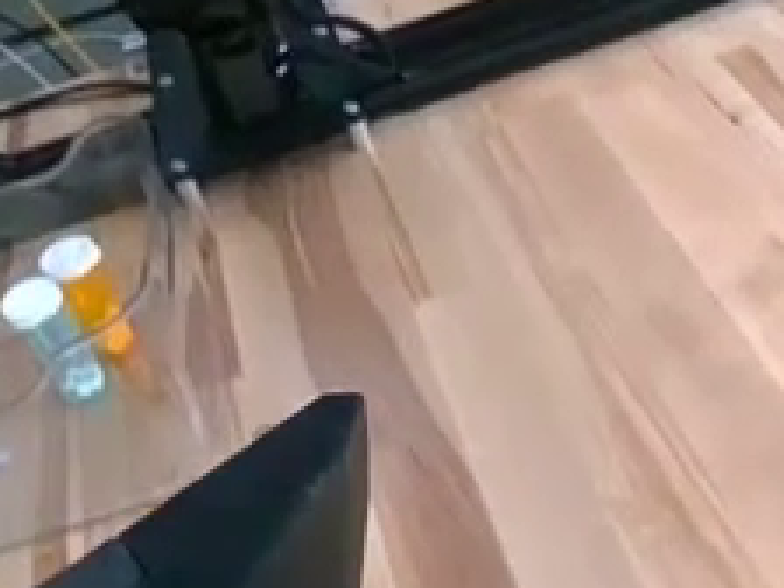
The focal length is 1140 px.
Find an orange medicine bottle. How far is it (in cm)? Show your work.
Position in the image: (75, 271)
Endpoints: (57, 238), (132, 348)
Size in the image = √((132 − 57)² + (348 − 238)²) = 133 px
True size ≈ 6.7 cm
Depth = focal length × true size / size in the image = 1140 × 6.7 / 133 = 57.4 cm
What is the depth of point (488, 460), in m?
0.485
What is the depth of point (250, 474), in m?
0.085
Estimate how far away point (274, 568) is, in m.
0.075
